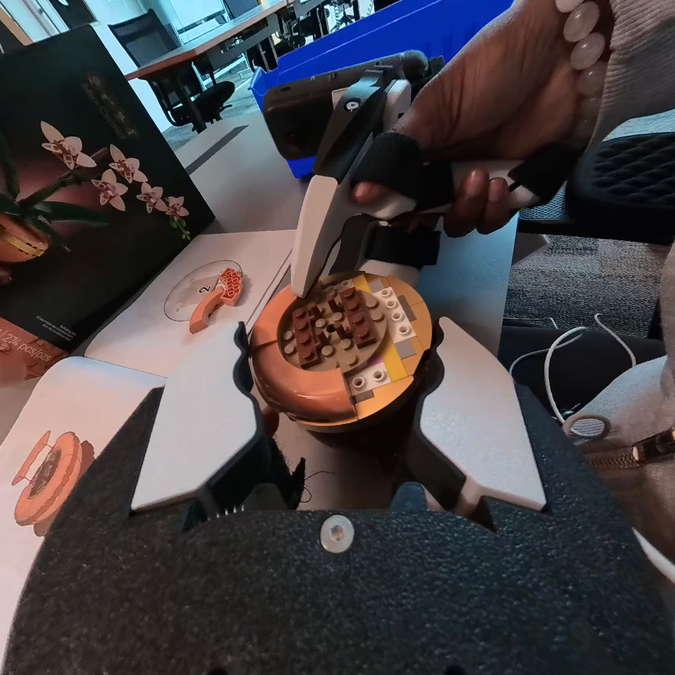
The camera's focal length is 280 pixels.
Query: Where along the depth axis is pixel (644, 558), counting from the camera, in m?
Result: 0.050 meters
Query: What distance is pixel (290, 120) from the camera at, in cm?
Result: 19.9 centimeters
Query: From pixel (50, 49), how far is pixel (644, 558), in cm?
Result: 43.9 centimeters
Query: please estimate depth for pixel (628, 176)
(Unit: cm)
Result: 23.7 centimeters
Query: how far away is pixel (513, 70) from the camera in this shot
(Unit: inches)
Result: 4.9 inches
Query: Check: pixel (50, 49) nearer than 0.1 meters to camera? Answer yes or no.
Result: No
